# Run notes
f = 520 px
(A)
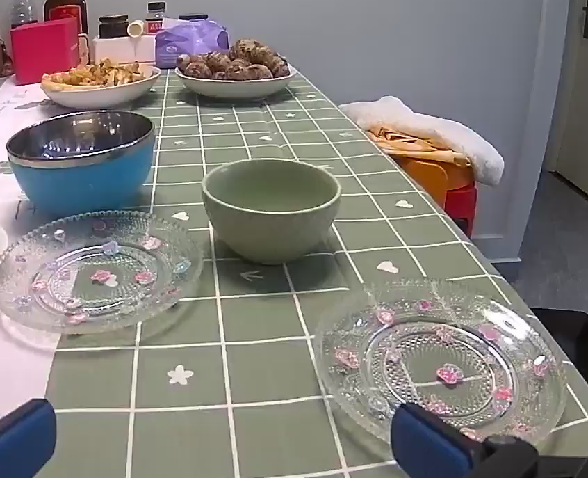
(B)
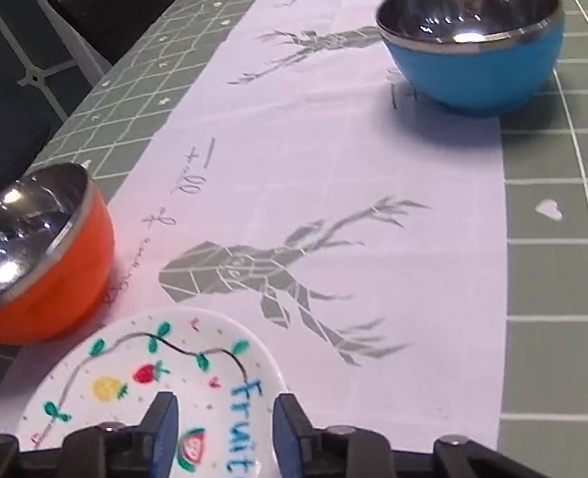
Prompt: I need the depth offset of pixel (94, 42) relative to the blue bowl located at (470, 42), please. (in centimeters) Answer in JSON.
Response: {"estimate_cm": 45.7}

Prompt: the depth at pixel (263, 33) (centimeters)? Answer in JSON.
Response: {"estimate_cm": 55.1}

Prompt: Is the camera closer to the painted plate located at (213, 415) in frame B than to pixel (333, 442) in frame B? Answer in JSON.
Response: {"estimate": false}

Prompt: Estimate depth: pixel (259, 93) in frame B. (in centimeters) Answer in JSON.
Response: {"estimate_cm": 44.5}

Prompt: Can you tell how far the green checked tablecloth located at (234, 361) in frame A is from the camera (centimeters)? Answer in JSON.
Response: {"estimate_cm": 28.0}

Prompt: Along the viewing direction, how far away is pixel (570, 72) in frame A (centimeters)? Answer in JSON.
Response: {"estimate_cm": 243.6}

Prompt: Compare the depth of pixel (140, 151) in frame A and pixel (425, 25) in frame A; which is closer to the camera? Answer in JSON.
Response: {"estimate": "pixel (140, 151) in frame A"}

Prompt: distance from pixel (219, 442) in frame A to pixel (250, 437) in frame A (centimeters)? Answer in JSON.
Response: {"estimate_cm": 1.5}

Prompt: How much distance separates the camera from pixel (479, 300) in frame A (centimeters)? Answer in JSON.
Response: {"estimate_cm": 34.4}

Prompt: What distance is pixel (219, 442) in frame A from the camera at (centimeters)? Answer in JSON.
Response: {"estimate_cm": 22.9}

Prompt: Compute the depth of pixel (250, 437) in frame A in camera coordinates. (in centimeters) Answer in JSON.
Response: {"estimate_cm": 23.4}

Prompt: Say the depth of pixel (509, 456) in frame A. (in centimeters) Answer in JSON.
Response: {"estimate_cm": 8.2}

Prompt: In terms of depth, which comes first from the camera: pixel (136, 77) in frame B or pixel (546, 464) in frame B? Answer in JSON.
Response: {"estimate": "pixel (546, 464) in frame B"}

